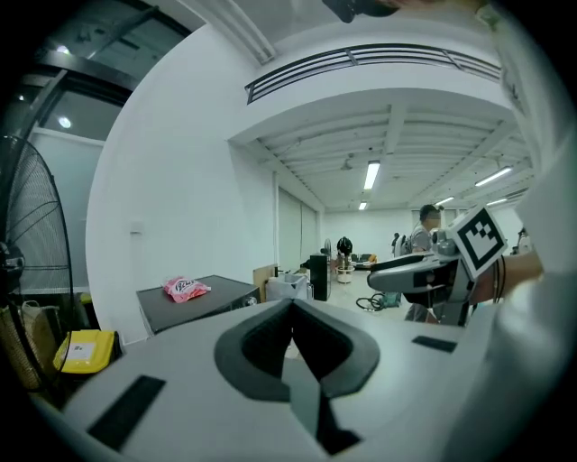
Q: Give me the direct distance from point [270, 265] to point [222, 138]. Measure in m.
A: 1.97 metres
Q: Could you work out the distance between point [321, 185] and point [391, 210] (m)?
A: 3.83 metres
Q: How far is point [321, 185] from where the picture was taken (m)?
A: 3.68 metres
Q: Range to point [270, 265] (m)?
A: 2.21 metres
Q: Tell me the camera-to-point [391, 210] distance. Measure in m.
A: 5.01 metres
